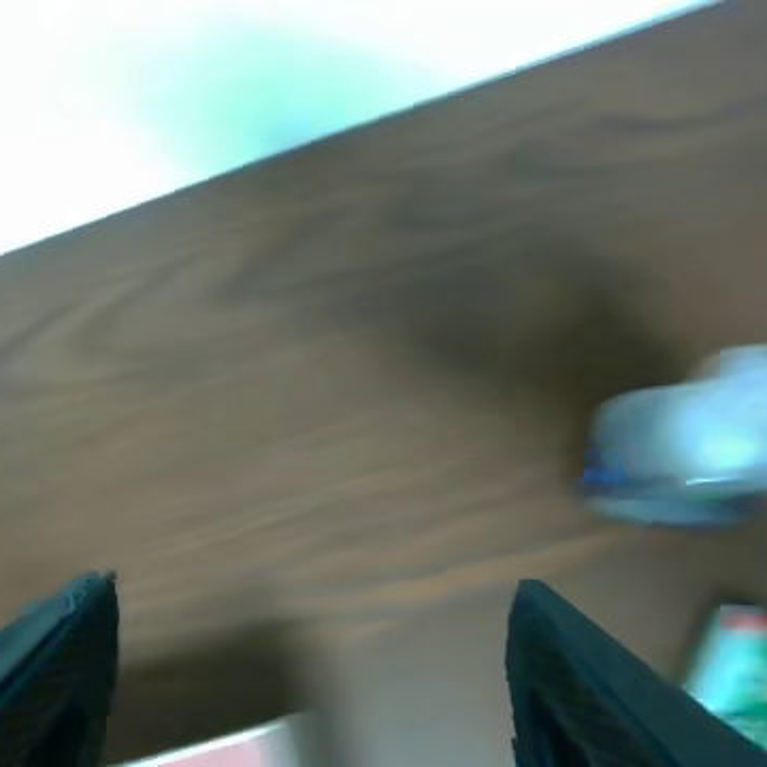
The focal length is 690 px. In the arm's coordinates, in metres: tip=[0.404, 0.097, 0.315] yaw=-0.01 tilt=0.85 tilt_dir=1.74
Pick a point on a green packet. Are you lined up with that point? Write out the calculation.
Green packet: at (753, 680)
Spot straight below the gripper: (422, 664)
Gap right in the picture ~ 0.161 m
Gap up in the picture ~ -0.007 m
Picture right, in the arm's axes = (cos(yaw), sin(yaw)) = (cos(-0.01), sin(-0.01)) = (1.000, -0.010)
Picture up, in the arm's axes = (-sin(yaw), cos(yaw)) = (0.010, 1.000)
Move = gap right * picture right + gap up * picture up = 0.161 * (1.000, -0.010) + (-0.007) * (0.010, 1.000) = (0.161, -0.009) m
Target = tip + move = (0.404, 0.097) + (0.161, -0.009) = (0.565, 0.088) m
Length of the move = sqrt(0.161**2 + (-0.009)**2) = 0.161 m
Lined up (within 0.02 m)? 0.161 >= 0.02, so no
